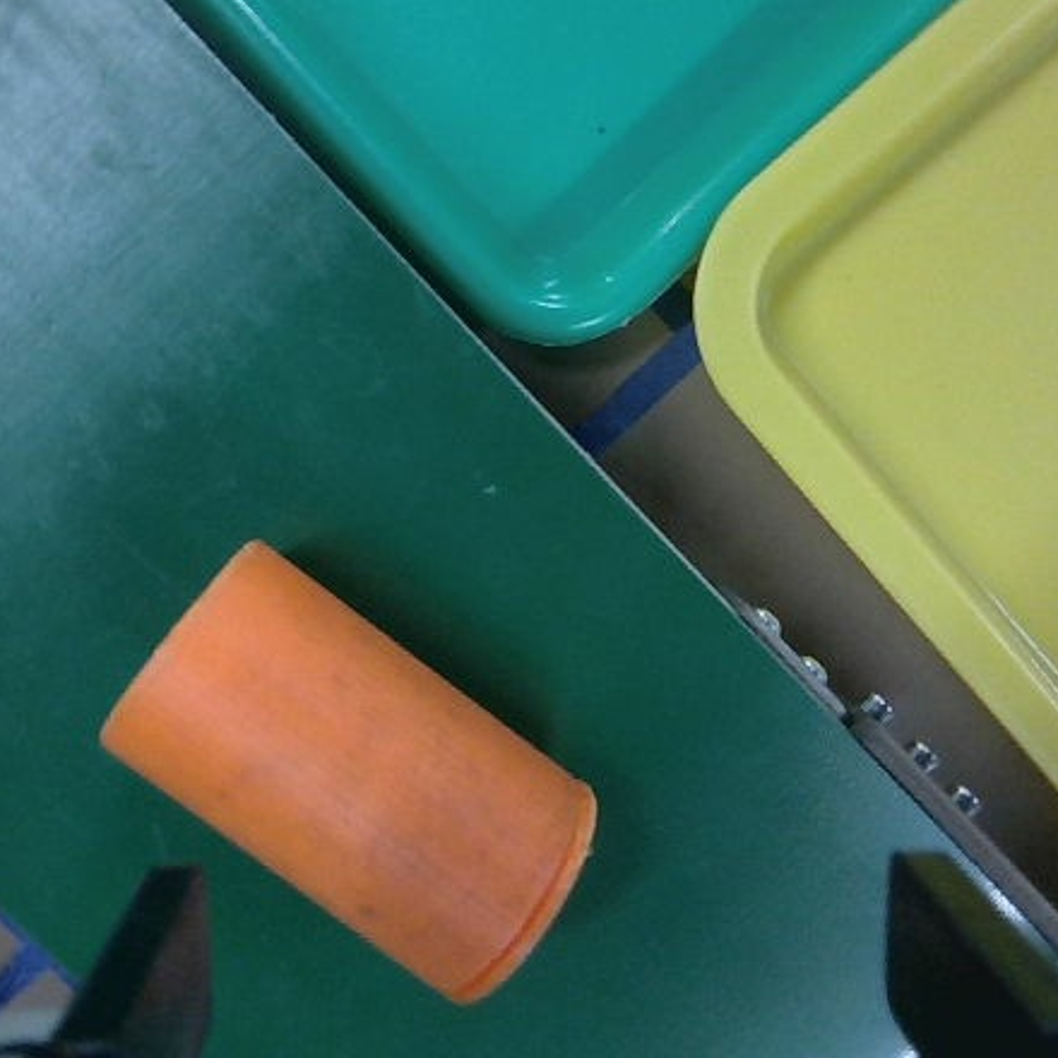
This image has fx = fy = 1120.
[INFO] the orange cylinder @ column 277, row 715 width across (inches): 1.7
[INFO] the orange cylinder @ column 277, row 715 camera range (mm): 187
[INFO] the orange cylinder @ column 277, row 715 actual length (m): 0.080
